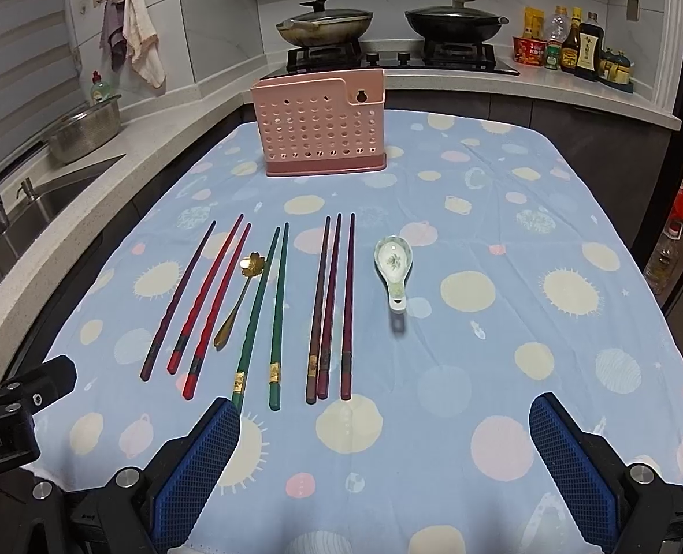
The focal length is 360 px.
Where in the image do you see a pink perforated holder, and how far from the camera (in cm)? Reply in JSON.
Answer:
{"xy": [321, 124], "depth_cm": 46.8}

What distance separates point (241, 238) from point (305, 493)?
0.296 meters

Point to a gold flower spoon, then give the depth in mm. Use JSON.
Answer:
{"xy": [240, 298], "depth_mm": 340}

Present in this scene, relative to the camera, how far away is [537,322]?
27.4cm

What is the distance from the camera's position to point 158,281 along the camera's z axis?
380 mm

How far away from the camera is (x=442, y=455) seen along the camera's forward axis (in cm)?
20.4

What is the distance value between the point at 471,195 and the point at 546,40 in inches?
44.66

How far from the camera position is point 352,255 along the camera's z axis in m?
0.364

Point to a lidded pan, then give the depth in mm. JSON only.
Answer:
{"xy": [324, 23], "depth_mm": 882}

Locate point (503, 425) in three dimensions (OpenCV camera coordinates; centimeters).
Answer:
(10.9, 10.1, 21.2)

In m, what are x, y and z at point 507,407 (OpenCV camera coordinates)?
(0.116, 0.092, 0.221)

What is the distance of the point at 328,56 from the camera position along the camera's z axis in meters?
1.030

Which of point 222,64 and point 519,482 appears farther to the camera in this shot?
point 222,64

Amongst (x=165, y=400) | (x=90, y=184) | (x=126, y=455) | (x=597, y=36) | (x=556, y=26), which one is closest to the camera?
(x=126, y=455)

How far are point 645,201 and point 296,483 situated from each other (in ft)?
4.253

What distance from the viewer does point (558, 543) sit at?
14.0 centimetres

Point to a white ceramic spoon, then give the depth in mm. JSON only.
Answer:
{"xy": [394, 269], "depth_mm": 340}

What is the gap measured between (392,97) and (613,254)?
0.711 metres

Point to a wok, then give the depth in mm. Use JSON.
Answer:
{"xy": [454, 23], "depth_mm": 828}

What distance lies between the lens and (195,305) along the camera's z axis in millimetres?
335

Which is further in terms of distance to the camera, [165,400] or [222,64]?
[222,64]

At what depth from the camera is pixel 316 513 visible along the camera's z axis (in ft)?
0.607
